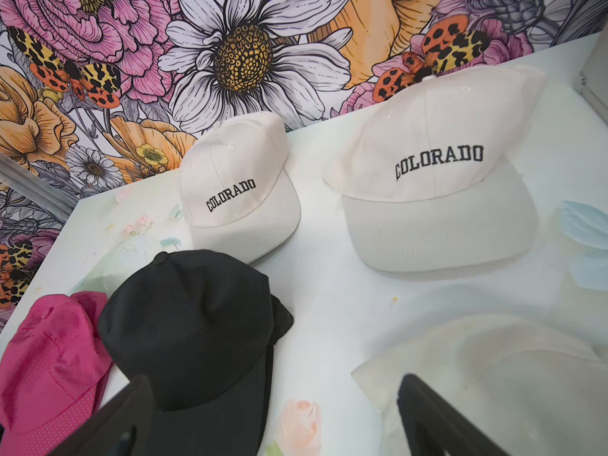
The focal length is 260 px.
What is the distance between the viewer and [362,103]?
18.31 inches

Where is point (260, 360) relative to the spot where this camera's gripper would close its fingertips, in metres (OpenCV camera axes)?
(-0.033, 0.069, 0.153)

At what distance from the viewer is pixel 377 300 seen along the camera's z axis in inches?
10.67

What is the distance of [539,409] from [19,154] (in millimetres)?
861

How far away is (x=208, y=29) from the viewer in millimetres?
363

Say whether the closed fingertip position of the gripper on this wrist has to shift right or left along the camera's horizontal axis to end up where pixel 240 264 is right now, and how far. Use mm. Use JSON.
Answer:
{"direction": "left", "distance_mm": 52}

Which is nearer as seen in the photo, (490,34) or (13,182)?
(490,34)

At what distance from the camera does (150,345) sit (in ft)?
0.665

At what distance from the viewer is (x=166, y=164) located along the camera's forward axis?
0.541 meters

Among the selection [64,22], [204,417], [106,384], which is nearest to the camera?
[204,417]

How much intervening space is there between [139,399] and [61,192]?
780 mm

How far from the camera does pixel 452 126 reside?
0.923ft

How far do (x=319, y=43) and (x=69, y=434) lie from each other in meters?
0.593

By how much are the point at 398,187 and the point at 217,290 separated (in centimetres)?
22.2

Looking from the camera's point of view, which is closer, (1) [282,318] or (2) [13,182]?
(1) [282,318]

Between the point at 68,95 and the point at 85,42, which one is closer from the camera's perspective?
the point at 85,42

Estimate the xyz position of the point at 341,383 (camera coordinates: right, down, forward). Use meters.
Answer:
(0.033, 0.137, 0.240)

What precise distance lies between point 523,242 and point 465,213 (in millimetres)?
51

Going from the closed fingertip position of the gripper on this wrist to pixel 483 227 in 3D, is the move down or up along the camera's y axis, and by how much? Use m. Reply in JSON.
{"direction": "up", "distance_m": 0.054}

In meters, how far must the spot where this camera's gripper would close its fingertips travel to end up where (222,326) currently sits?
0.148

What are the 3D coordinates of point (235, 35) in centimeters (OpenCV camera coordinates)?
(-10.1, -26.0, 37.2)

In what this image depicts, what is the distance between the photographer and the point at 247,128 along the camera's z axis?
35.0cm

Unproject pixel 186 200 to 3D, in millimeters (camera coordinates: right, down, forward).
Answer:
(-186, -40, 383)

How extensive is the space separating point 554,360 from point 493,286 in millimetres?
94

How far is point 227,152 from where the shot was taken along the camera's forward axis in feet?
1.109

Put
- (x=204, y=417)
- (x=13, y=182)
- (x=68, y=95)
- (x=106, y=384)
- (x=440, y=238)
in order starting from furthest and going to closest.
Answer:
(x=13, y=182) → (x=68, y=95) → (x=106, y=384) → (x=440, y=238) → (x=204, y=417)

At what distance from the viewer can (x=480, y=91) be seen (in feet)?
0.905
